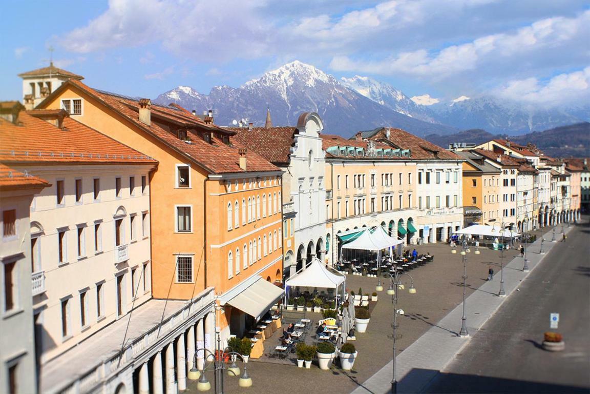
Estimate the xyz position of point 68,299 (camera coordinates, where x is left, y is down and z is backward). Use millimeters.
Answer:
(8971, 4054, -24516)

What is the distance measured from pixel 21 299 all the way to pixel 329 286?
3271cm

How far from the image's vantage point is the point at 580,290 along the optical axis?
36.7 feet

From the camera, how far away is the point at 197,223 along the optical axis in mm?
33719

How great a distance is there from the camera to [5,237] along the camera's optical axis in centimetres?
1105

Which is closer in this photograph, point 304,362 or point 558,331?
point 558,331

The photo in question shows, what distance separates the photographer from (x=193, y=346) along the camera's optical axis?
30.9 m

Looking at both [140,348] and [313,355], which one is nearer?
[140,348]

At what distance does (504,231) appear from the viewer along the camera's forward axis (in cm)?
7894

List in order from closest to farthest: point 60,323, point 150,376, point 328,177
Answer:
point 60,323 < point 150,376 < point 328,177

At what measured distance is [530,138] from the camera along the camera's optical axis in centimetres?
1639

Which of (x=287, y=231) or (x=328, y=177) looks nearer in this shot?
(x=287, y=231)

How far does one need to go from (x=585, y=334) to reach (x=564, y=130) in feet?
15.7

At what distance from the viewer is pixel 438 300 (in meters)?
48.9

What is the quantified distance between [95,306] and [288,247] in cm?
2515

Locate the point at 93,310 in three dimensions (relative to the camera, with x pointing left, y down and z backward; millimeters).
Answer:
(8646, 4879, -26578)

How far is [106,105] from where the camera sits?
32.2 meters

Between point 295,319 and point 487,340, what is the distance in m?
23.8

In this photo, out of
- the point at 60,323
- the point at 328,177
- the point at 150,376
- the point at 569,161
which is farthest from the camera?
the point at 328,177

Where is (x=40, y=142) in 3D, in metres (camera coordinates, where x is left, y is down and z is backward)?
(9.10, -1.93, -22.08)

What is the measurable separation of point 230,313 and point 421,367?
11051 millimetres

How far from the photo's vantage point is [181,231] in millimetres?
33906

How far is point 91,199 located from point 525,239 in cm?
6403
